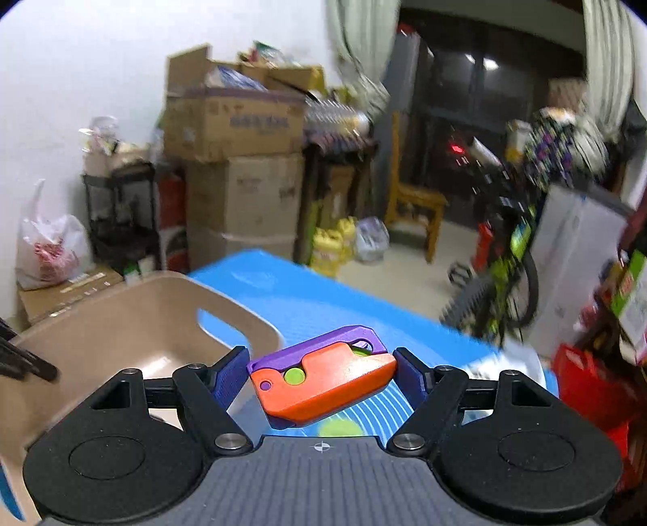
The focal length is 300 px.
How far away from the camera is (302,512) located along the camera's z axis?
0.039 metres

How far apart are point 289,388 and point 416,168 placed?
3093 millimetres

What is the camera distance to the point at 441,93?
2349 millimetres

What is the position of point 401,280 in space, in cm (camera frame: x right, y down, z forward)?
(45.2, -3.1, 168.0)

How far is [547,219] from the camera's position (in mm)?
1284

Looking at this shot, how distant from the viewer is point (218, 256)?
103.9 centimetres

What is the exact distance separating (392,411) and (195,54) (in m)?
1.001

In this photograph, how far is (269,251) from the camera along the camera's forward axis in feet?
3.913

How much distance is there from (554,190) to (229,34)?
2020mm

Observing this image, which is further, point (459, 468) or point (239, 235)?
point (239, 235)

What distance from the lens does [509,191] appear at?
41.11 inches

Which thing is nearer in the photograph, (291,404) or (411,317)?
(291,404)

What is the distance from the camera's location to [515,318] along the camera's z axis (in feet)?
3.967

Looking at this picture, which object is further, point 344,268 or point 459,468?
point 344,268

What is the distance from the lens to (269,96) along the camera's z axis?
34.04 inches

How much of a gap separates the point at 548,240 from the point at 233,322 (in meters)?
1.579

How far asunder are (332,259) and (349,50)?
4.424 feet

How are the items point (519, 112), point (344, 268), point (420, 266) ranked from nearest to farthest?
point (344, 268)
point (420, 266)
point (519, 112)

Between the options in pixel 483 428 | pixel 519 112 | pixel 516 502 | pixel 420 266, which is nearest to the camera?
pixel 516 502

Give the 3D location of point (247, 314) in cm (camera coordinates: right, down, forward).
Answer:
(-7.1, 2.8, 28.3)

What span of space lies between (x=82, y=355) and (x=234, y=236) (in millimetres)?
806

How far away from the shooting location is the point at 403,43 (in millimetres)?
1670

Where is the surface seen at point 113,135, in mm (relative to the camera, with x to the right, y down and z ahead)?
(-797, -575, 848)
